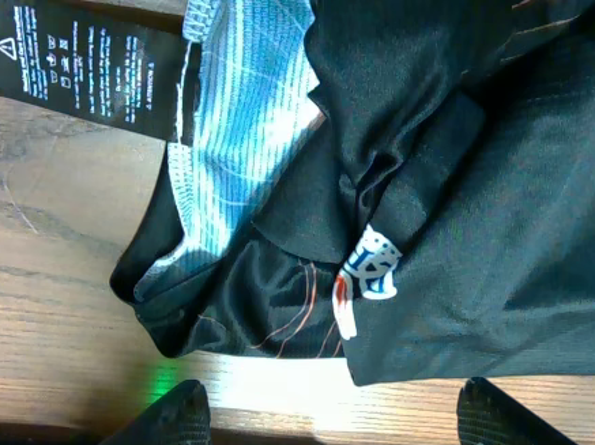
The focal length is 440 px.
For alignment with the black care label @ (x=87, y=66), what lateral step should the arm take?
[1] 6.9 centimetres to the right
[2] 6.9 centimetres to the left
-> 2
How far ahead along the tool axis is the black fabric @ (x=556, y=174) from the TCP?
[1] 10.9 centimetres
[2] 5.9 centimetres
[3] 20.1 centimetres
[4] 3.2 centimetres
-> 2
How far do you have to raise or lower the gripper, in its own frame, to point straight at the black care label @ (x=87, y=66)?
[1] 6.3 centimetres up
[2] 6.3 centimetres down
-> 1
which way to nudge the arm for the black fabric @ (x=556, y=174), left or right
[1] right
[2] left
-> 1
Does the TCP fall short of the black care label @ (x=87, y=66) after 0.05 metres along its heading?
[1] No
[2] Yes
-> 2
